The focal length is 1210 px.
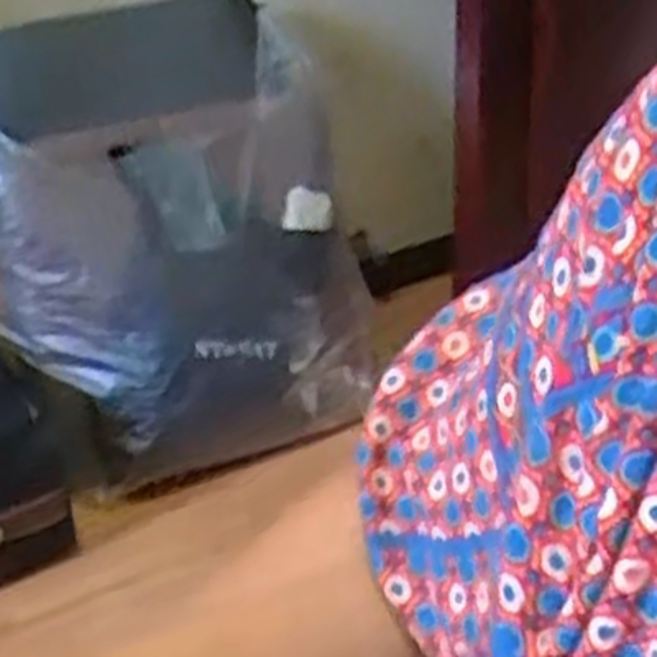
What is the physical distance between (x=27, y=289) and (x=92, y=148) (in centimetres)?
19.5

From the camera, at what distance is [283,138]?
161.8 centimetres

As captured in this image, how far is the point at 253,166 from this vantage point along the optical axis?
1585 millimetres

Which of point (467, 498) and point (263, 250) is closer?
point (467, 498)

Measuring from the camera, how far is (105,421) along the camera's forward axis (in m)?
1.494

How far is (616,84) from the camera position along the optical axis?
1.818 meters

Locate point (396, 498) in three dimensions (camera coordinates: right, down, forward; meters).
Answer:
(0.024, 0.061, 0.443)

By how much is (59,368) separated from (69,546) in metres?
0.221

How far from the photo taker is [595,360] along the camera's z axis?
308 mm

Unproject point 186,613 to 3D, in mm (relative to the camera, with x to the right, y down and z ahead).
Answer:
(-163, 327, 1391)

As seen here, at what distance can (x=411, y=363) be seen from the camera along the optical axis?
45.0 cm

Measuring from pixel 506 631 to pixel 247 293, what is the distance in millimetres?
1240

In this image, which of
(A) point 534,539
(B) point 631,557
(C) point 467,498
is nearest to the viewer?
(B) point 631,557

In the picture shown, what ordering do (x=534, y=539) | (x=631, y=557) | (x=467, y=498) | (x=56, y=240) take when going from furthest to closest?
(x=56, y=240), (x=467, y=498), (x=534, y=539), (x=631, y=557)

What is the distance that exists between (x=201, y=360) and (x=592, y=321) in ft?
4.057

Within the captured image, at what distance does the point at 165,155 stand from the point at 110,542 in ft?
1.589

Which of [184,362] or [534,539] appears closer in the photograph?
[534,539]

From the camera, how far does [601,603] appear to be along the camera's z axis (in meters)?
0.303

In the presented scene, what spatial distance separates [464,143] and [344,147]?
23.5 centimetres

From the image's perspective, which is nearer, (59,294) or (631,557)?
(631,557)

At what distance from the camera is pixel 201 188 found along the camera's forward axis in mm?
1535

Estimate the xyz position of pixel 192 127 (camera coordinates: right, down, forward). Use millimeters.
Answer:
(-173, -256, 1530)

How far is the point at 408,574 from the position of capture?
17.15 inches
